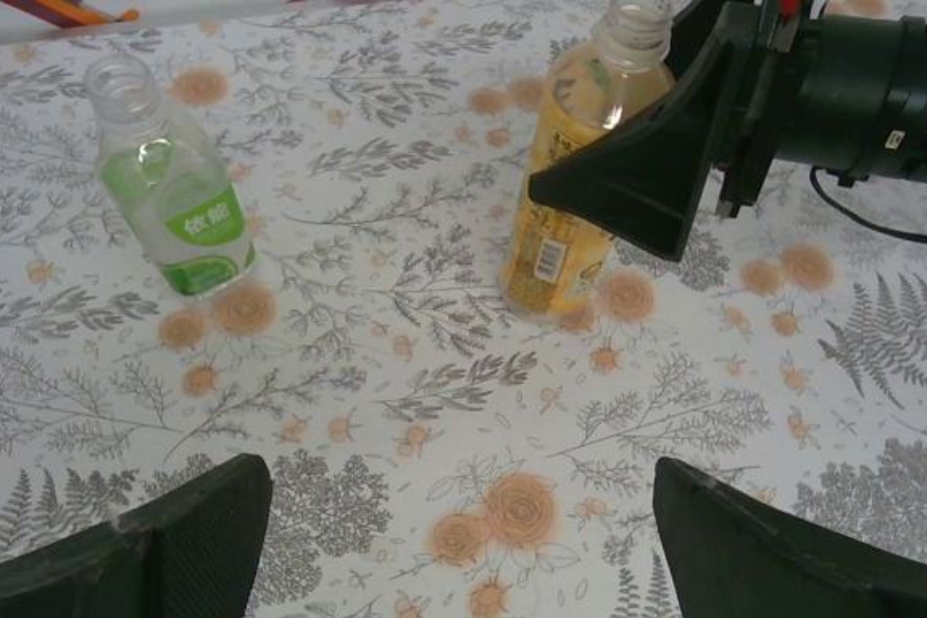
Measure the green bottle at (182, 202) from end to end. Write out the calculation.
Physical span ≈ 13.6 cm
Edges: (95, 62), (231, 281)
Span in the image = sqrt((231 - 95)^2 + (281 - 62)^2) = 258 px
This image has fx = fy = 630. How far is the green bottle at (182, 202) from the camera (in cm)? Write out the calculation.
Distance from the camera = focal length * physical span / span in the image = 630 * 13.6 / 258 = 33.2 cm
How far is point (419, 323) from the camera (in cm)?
42.4
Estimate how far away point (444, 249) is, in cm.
44.8
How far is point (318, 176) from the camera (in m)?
0.464
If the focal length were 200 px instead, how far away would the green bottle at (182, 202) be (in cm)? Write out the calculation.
Distance from the camera = focal length * physical span / span in the image = 200 * 13.6 / 258 = 10.5 cm
